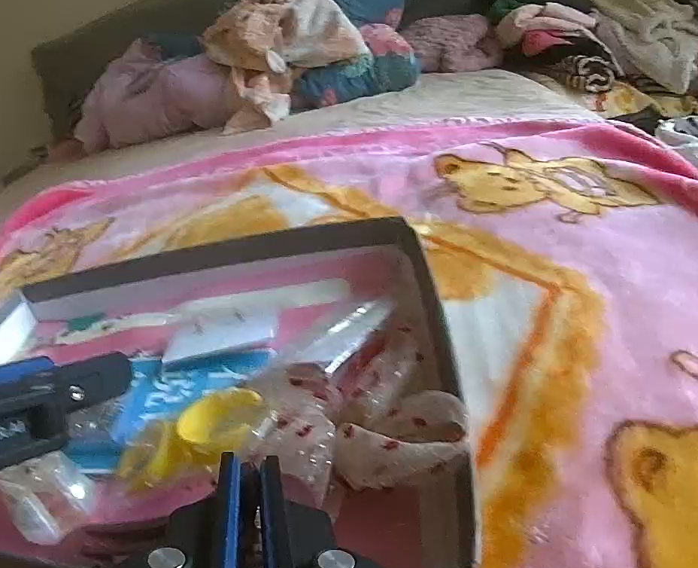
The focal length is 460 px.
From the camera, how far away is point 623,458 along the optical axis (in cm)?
14.9

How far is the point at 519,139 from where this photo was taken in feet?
1.716

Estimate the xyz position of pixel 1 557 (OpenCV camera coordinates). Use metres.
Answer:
(-0.109, 0.086, 0.097)

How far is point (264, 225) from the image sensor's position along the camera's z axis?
409 millimetres

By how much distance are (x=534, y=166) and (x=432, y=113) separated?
408 millimetres

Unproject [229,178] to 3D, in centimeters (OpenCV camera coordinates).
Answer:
(-13.9, -13.1, 53.9)

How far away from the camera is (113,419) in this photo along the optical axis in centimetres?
19.2

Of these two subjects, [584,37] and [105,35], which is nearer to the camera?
[584,37]

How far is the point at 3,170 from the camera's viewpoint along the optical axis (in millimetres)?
2254

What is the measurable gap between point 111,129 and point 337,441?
149.1 centimetres

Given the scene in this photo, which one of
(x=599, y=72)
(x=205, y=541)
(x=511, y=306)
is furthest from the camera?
(x=599, y=72)

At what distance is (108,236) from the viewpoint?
470 mm

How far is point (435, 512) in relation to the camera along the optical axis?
0.406 feet

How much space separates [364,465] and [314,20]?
1.135m

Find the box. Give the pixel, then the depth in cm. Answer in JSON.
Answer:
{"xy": [449, 381], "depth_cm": 15.5}

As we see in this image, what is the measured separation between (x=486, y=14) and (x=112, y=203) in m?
1.561

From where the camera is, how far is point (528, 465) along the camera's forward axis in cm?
15.8

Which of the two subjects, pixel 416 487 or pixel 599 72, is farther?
pixel 599 72
